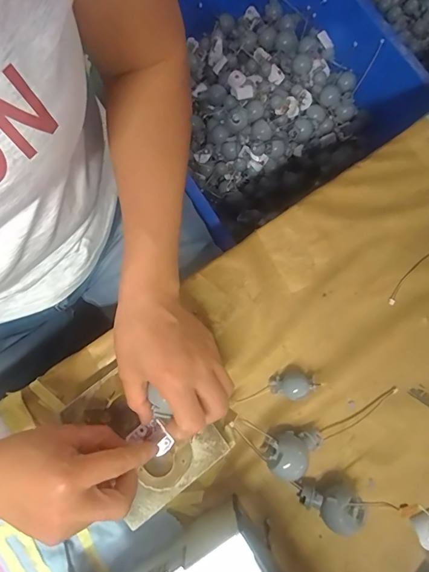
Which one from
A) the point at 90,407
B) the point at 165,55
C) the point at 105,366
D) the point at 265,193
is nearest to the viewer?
the point at 165,55

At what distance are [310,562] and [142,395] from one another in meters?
0.22

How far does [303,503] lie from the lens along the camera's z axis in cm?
34.3

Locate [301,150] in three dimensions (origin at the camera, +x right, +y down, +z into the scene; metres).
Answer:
(0.158, -0.246, 0.721)

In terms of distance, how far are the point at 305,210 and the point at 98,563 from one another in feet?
1.23

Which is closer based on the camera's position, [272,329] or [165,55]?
[165,55]

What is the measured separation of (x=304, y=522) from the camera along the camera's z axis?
35.4 cm

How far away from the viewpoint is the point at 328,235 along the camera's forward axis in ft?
1.31

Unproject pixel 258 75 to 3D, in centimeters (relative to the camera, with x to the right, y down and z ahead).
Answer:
(8.0, -38.5, 72.5)

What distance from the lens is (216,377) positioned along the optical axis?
0.999 ft

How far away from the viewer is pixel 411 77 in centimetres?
62.7

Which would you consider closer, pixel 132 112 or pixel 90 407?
pixel 132 112

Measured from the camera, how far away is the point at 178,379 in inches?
10.97

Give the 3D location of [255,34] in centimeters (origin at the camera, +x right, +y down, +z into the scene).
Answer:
(7.7, -46.6, 73.2)

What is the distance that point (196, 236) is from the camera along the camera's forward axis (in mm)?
473

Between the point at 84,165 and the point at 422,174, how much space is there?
342 millimetres

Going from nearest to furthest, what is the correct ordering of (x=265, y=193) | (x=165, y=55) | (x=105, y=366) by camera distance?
(x=165, y=55) < (x=105, y=366) < (x=265, y=193)

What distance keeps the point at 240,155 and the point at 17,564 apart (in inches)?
24.72

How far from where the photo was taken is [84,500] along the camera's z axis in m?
0.26

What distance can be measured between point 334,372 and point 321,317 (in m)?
0.05

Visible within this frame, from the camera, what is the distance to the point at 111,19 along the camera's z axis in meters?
0.24

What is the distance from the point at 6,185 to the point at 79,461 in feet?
0.60
